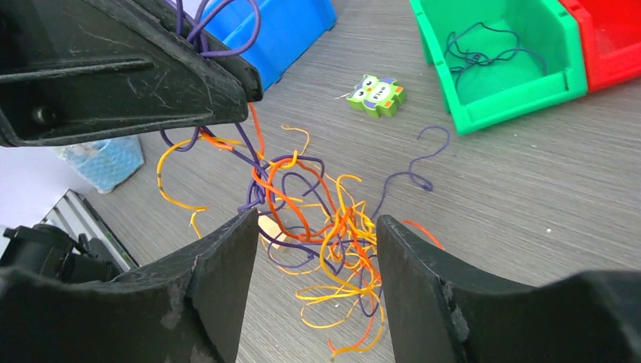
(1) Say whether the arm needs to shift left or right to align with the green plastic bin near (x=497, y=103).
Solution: right
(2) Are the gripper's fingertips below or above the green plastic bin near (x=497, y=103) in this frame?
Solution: below
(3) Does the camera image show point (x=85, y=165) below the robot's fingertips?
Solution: no
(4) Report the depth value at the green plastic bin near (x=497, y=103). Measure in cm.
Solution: 32.3 centimeters
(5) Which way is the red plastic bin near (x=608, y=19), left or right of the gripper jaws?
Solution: right
